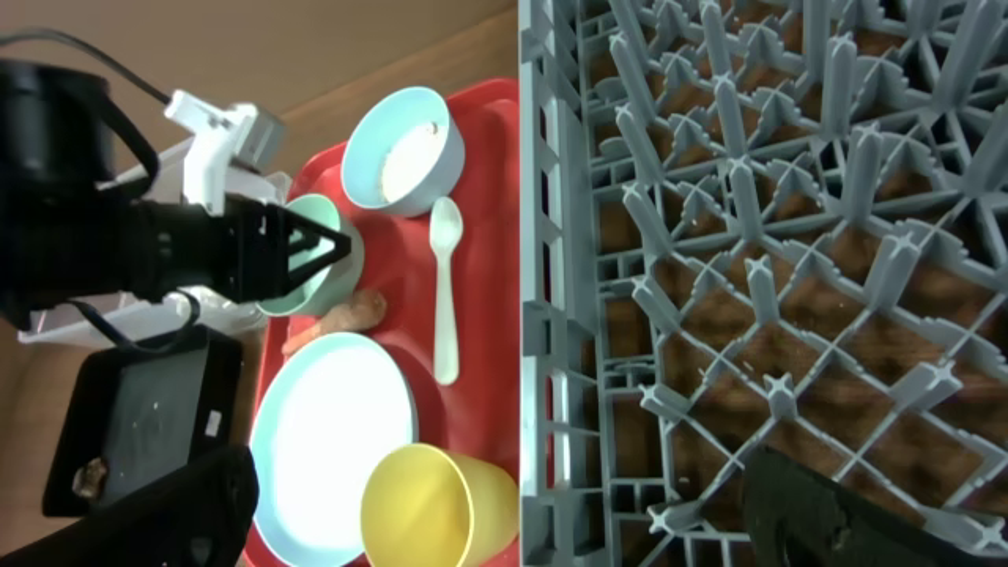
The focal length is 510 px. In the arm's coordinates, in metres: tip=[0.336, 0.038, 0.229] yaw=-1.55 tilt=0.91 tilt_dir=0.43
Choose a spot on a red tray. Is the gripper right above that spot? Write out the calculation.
Red tray: pixel (466, 411)
Spot straight below the gripper: (691, 482)
Offset right in the image ≈ -0.152 m
Offset up in the image ≈ 0.049 m
Image right, in the arm's axes = (cos(yaw), sin(yaw)) = (cos(-1.55), sin(-1.55)) = (0.021, -1.000)
Image up, in the arm's axes = (-sin(yaw), cos(yaw)) = (1.000, 0.021)
Move = offset right × image right + offset up × image up = -0.152 × (0.021, -1.000) + 0.049 × (1.000, 0.021) = (0.046, 0.153) m
Target = tip + move = (0.336, 0.038) + (0.046, 0.153) = (0.382, 0.191) m
Length of the move = √(0.046² + 0.153²) = 0.160 m
Lined up (within 0.02 m)? 0.160 ≥ 0.02, so no
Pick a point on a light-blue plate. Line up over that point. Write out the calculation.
Light-blue plate: pixel (337, 410)
Spot straight below the gripper: (691, 482)
Offset right in the image ≈ -0.281 m
Offset up in the image ≈ 0.058 m
Image right, in the arm's axes = (cos(yaw), sin(yaw)) = (cos(-1.55), sin(-1.55)) = (0.021, -1.000)
Image up, in the arm's axes = (-sin(yaw), cos(yaw)) = (1.000, 0.021)
Move = offset right × image right + offset up × image up = -0.281 × (0.021, -1.000) + 0.058 × (1.000, 0.021) = (0.052, 0.282) m
Target = tip + move = (0.336, 0.038) + (0.052, 0.282) = (0.388, 0.320) m
Length of the move = √(0.052² + 0.282²) = 0.287 m
Lined up already (within 0.02 m)? 0.287 ≥ 0.02, so no
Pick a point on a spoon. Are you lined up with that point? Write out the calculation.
Spoon: pixel (446, 214)
Spot straight below the gripper: (691, 482)
Offset right in the image ≈ -0.171 m
Offset up in the image ≈ 0.213 m
Image right, in the arm's axes = (cos(yaw), sin(yaw)) = (cos(-1.55), sin(-1.55)) = (0.021, -1.000)
Image up, in the arm's axes = (-sin(yaw), cos(yaw)) = (1.000, 0.021)
Move = offset right × image right + offset up × image up = -0.171 × (0.021, -1.000) + 0.213 × (1.000, 0.021) = (0.209, 0.175) m
Target = tip + move = (0.336, 0.038) + (0.209, 0.175) = (0.545, 0.213) m
Length of the move = √(0.209² + 0.175²) = 0.273 m
Lined up (within 0.02 m)? 0.273 ≥ 0.02, so no
